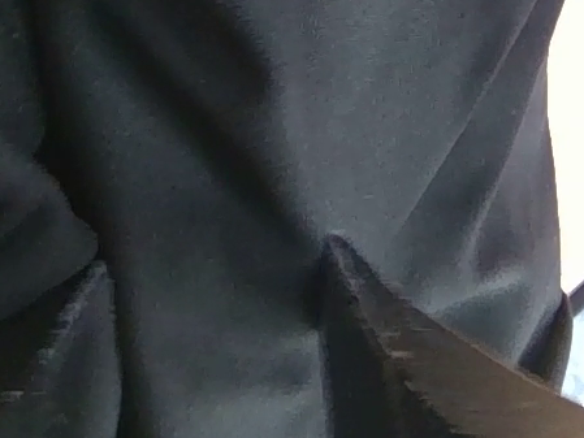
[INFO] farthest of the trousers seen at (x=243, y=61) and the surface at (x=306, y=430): The surface at (x=306, y=430)
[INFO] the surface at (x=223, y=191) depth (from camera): 13.0 cm
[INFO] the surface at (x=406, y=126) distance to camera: 15.5 cm
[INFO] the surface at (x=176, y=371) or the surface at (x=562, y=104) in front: The surface at (x=176, y=371)
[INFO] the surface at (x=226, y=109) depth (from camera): 12.1 cm
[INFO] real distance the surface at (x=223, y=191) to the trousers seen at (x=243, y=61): 2.3 cm
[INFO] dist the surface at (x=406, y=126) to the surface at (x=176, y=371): 5.9 cm
